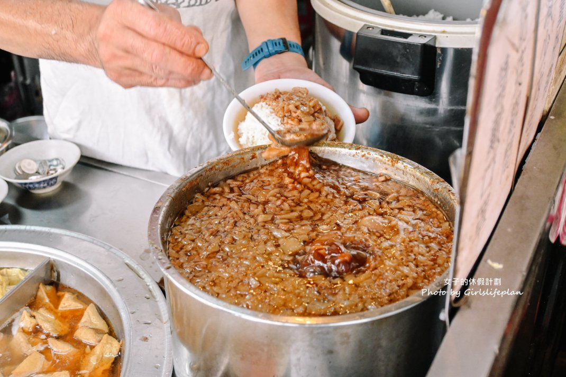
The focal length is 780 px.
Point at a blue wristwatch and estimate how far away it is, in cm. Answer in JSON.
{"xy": [270, 51], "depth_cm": 80.5}
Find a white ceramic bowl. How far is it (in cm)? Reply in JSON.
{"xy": [287, 85], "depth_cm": 74.3}
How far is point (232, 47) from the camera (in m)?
0.862
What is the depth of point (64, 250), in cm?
67.8
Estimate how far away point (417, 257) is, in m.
0.550
